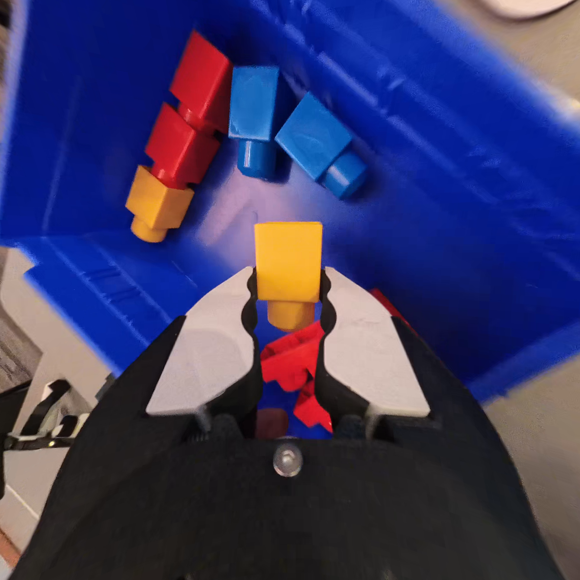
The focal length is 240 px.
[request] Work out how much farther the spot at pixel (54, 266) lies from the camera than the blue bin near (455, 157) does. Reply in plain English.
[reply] The depth gap between the blue bin near (455, 157) and the farther spot at pixel (54, 266) is 2.6 inches.
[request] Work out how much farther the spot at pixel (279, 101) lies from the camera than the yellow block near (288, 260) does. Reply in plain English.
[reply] The depth gap between the yellow block near (288, 260) and the farther spot at pixel (279, 101) is 1.4 inches.
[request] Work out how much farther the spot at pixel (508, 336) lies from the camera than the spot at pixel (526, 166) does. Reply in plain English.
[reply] The depth gap between the spot at pixel (526, 166) and the farther spot at pixel (508, 336) is 2.2 inches.
